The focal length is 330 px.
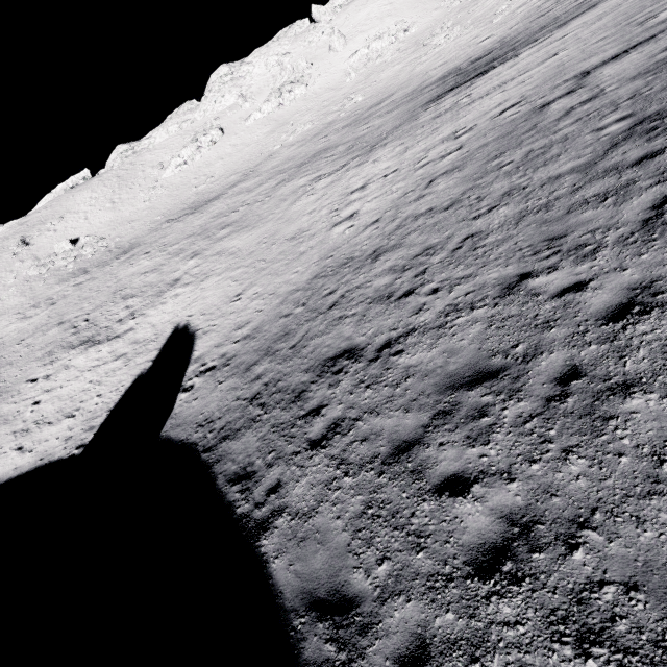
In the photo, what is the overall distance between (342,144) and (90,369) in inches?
1069

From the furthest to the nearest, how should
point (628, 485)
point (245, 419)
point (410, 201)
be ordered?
1. point (410, 201)
2. point (245, 419)
3. point (628, 485)

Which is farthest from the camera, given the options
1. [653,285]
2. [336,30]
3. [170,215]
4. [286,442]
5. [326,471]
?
[336,30]

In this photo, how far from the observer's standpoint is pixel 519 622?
11.1 ft

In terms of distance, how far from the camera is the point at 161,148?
196 ft

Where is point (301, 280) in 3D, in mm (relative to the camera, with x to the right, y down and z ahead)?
(-1508, -2497, 15820)

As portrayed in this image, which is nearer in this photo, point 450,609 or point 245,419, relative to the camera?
point 450,609

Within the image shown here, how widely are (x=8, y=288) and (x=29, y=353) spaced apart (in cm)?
2390

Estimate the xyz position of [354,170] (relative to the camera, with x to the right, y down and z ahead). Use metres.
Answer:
(1.43, -10.93, 22.34)

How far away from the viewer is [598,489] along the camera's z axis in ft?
12.5

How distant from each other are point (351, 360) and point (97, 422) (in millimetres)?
14860

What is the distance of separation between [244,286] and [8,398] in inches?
733

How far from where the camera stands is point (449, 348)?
7.01 metres

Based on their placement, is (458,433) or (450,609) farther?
(458,433)

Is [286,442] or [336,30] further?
[336,30]

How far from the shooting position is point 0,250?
49.5 metres

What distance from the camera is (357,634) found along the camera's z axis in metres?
4.23

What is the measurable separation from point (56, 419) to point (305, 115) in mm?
49023

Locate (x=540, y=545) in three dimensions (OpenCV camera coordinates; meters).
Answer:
(2.33, 2.38, 3.75)

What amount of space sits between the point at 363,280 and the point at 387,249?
1.68 metres

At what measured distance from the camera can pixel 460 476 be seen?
491 centimetres

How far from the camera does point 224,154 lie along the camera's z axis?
5178 cm

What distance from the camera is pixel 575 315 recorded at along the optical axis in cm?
565
